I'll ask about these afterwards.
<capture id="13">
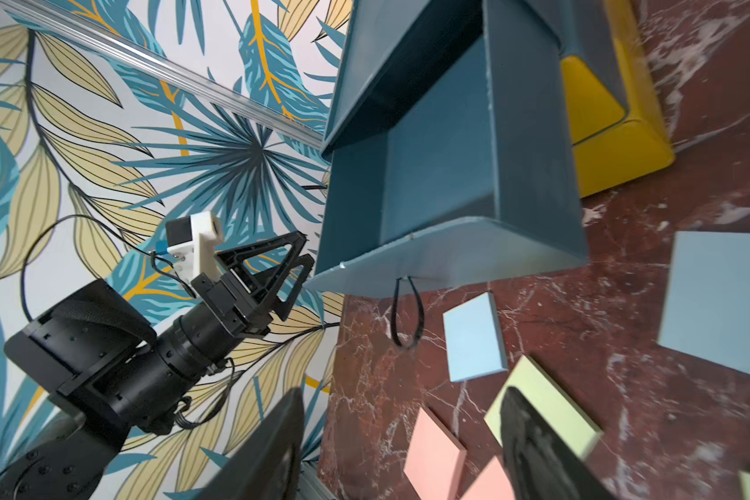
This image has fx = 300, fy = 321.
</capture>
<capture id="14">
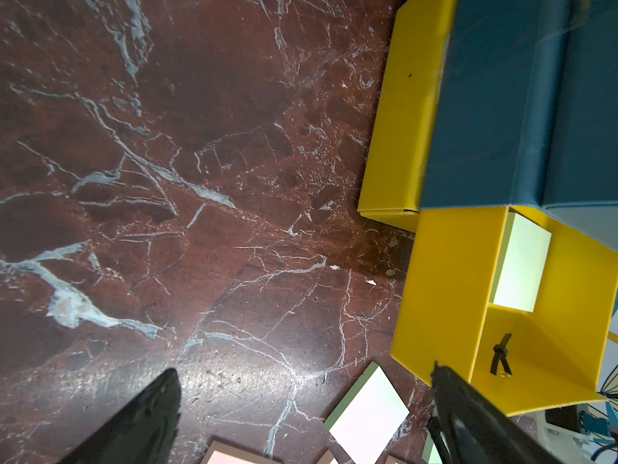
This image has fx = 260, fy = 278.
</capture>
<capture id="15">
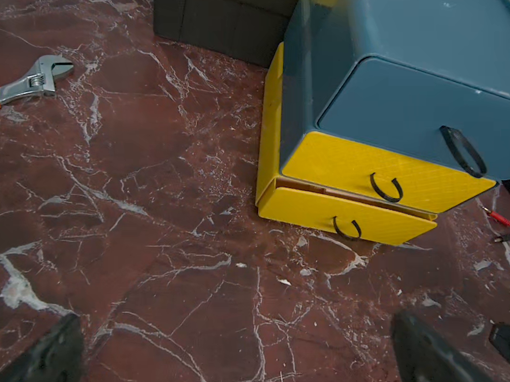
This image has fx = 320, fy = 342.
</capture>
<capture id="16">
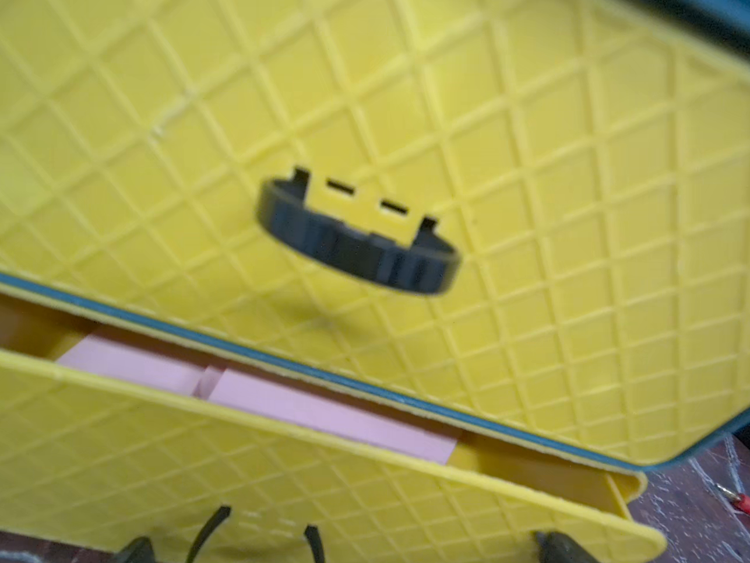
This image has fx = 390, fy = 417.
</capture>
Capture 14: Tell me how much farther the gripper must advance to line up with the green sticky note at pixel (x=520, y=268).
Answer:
13.6 cm.
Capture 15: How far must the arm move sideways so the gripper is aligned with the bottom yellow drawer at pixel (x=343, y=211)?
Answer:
11.2 cm to the right.
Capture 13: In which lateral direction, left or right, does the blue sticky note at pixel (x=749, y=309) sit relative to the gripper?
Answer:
Right.
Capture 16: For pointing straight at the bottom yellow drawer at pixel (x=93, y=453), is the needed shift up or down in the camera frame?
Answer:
Up.
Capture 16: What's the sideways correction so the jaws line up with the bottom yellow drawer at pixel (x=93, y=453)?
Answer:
5.6 cm to the left.
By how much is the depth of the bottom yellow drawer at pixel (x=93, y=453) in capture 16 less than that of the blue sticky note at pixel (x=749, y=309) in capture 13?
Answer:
9.4 cm.
